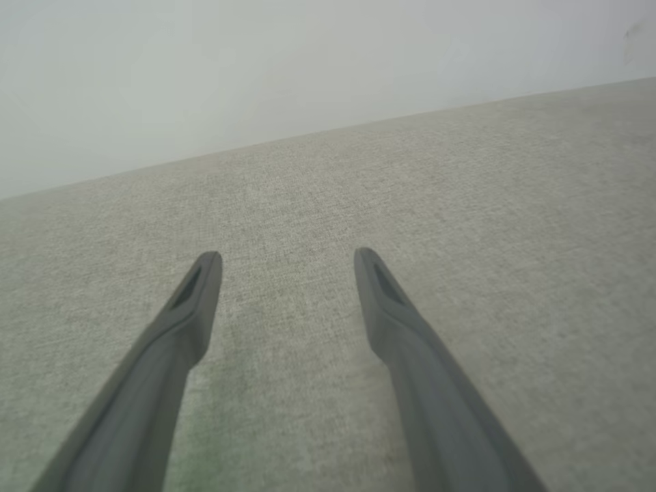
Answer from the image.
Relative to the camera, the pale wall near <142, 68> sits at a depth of 36 centimetres.
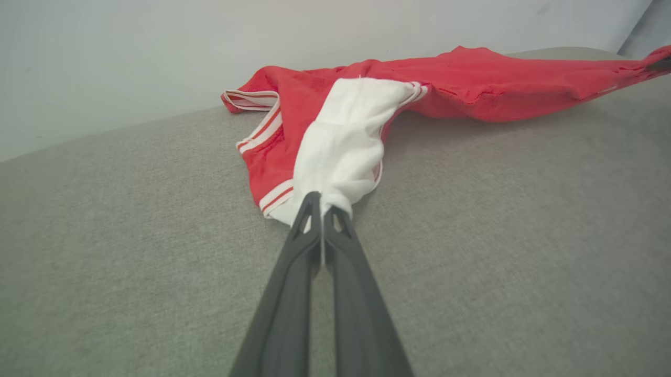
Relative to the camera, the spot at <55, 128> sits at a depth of 42 centimetres.
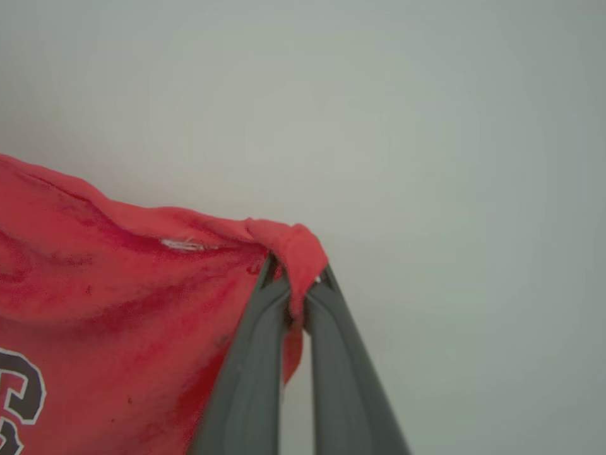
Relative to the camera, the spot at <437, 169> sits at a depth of 28 centimetres.
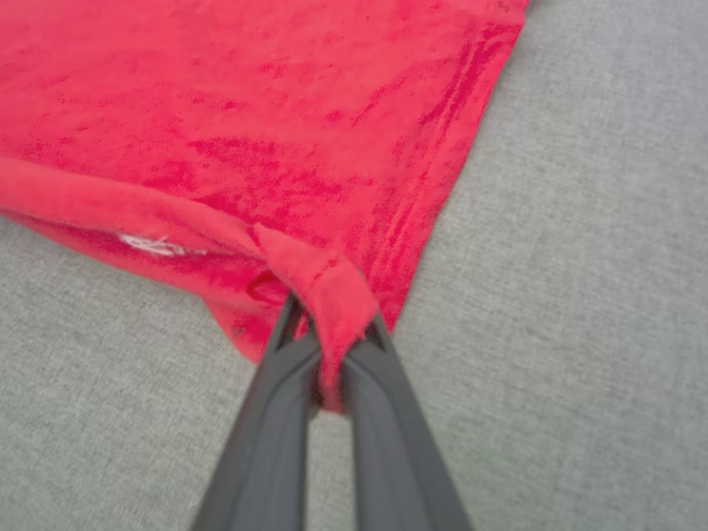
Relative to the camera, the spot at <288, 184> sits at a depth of 19 centimetres.
